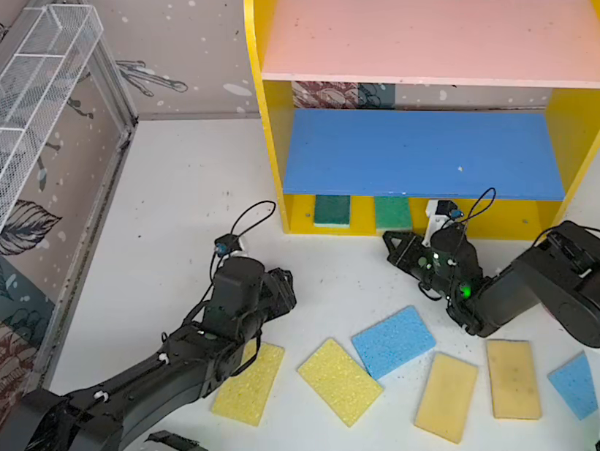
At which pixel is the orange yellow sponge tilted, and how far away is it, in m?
(443, 410), 0.816 m
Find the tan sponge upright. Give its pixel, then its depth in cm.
(512, 385), 83.7 cm
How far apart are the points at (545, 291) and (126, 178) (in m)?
0.895
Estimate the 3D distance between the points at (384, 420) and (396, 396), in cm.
4.2
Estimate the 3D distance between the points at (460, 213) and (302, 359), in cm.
36.1
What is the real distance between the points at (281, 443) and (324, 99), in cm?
72.8
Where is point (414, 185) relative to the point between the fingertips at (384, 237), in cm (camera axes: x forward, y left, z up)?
-8.7, -4.7, 10.2
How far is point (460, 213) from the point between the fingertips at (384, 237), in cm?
15.7
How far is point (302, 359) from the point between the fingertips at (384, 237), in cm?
26.3
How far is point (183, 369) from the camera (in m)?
0.583
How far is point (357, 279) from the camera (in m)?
0.967
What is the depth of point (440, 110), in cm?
126.4
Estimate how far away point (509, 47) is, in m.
0.760
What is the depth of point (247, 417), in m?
0.808
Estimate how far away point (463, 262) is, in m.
0.789
